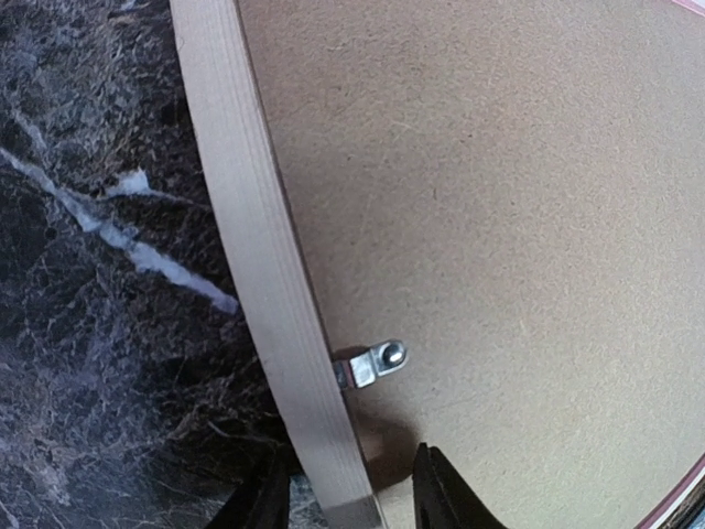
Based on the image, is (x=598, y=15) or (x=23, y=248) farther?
(x=598, y=15)

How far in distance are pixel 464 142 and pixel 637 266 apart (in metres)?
0.093

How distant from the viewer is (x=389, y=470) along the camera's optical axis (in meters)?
0.106

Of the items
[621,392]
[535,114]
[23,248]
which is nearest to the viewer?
[23,248]

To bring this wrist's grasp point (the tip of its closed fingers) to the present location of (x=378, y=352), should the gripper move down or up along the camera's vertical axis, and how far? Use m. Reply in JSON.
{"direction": "up", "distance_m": 0.031}

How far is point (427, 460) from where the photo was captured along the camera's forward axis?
0.083 meters

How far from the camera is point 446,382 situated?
0.349 ft

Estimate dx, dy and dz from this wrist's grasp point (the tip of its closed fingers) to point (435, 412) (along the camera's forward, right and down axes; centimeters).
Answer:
(1.4, 2.6, -1.0)

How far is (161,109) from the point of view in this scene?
0.083m

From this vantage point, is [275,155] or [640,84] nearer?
[275,155]

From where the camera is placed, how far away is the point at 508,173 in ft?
0.343

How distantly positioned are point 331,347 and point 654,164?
0.153 meters

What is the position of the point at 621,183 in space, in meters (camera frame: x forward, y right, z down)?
(0.115, 0.107, -0.032)

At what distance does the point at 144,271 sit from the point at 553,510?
181 mm

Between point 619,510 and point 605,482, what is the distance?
0.040 m

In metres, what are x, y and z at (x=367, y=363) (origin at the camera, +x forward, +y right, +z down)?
(0.100, 0.007, 0.026)

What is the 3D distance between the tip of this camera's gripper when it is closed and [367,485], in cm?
1.2

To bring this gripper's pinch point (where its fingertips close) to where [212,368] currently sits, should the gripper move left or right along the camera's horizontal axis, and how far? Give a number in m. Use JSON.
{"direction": "left", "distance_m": 0.037}

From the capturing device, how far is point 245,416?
0.096m

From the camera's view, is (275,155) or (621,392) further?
(621,392)

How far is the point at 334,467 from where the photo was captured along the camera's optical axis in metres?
0.095

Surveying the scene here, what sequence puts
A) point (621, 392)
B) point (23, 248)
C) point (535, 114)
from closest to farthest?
point (23, 248)
point (535, 114)
point (621, 392)

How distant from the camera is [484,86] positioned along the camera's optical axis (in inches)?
3.95

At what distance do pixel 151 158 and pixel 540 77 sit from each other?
12.1 cm

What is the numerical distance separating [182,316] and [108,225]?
31 mm

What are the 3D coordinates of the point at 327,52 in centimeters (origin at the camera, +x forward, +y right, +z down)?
(9.1, -0.4, -5.7)

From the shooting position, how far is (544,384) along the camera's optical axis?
0.376 feet
